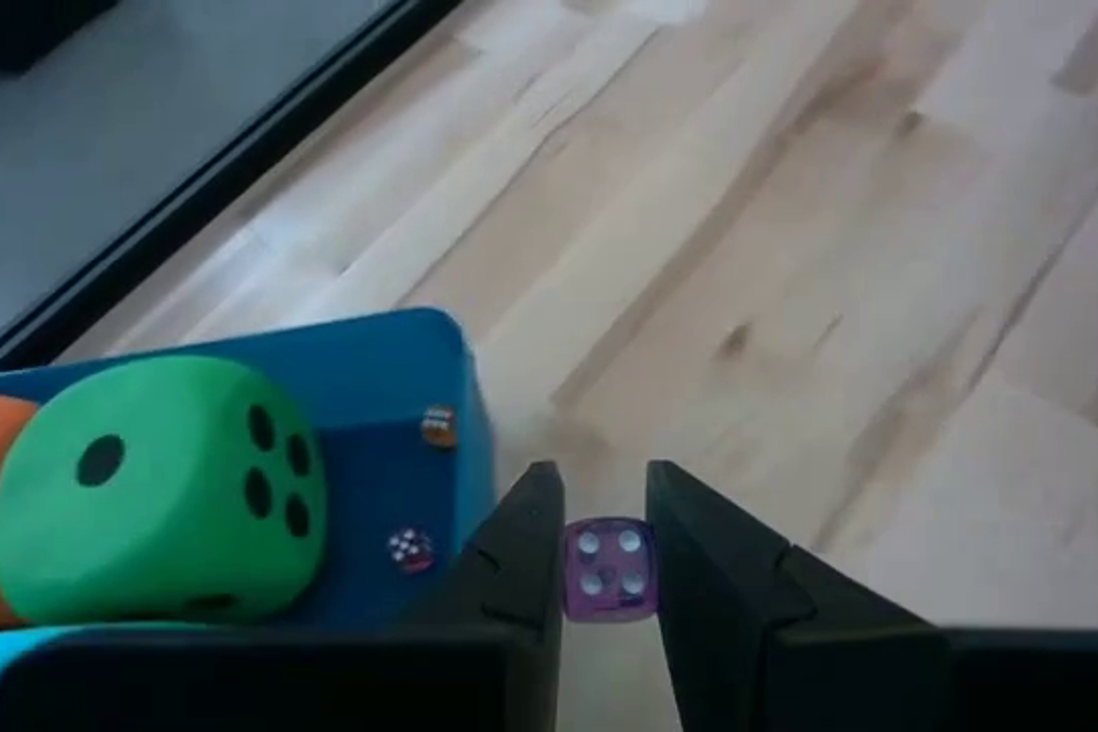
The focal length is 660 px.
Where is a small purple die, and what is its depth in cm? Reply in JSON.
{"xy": [606, 566], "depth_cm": 9.3}
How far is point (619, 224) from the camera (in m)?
0.317
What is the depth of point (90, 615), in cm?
19.7
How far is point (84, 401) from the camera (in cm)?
22.1
